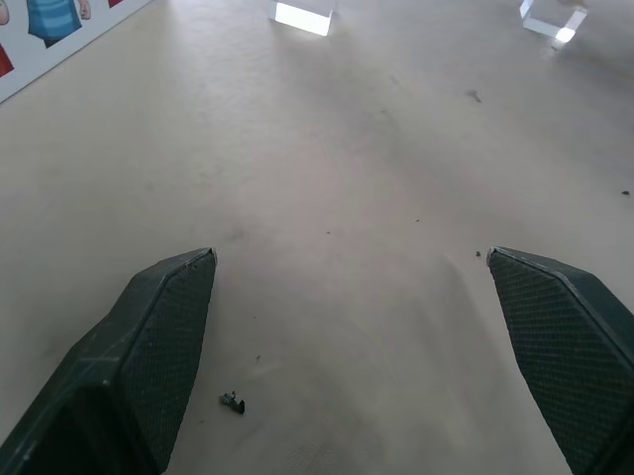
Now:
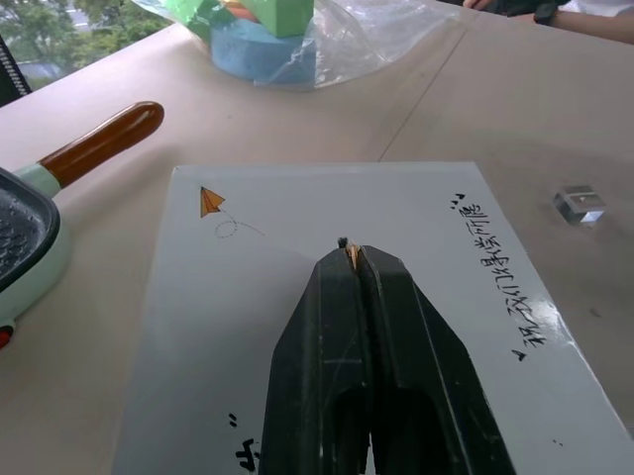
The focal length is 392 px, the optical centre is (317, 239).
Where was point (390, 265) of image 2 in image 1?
on the gripper
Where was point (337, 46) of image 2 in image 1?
out of view
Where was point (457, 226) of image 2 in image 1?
out of view
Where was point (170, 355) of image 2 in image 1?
out of view
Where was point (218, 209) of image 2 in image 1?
out of view
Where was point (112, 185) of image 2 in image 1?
out of view
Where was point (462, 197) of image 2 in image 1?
out of view
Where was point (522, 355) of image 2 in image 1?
moved
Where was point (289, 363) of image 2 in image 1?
on the gripper
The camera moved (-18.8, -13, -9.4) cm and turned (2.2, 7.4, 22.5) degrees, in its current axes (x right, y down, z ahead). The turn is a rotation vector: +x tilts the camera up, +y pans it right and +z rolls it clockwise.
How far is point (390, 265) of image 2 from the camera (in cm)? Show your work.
In image 1: it moves with the camera, so can't triangulate
Depth by eye ≈ 8.2 cm
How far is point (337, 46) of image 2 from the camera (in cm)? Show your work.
In image 1: out of view, so can't triangulate
Depth by eye ≈ 47.5 cm
